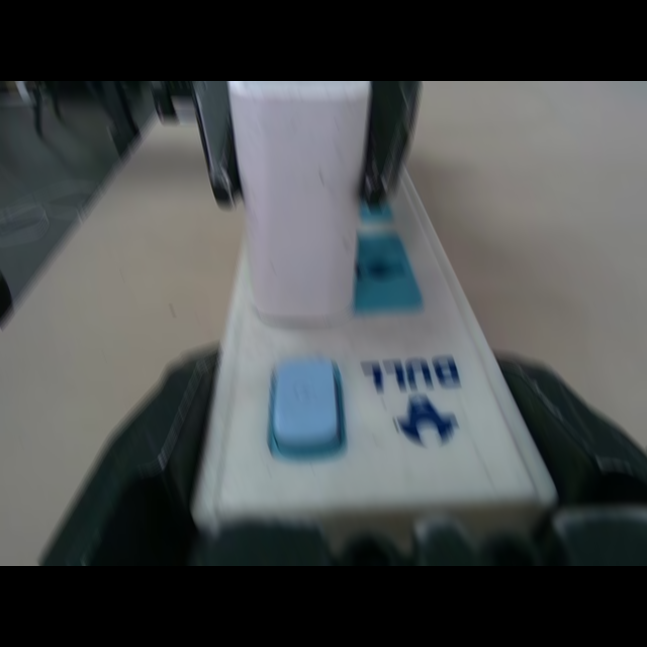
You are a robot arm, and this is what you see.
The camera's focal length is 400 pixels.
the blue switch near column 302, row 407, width My estimate is 0.012m.
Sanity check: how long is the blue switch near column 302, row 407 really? 0.017m end to end.
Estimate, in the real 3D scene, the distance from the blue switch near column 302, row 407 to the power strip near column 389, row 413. The distance is about 0.016m.
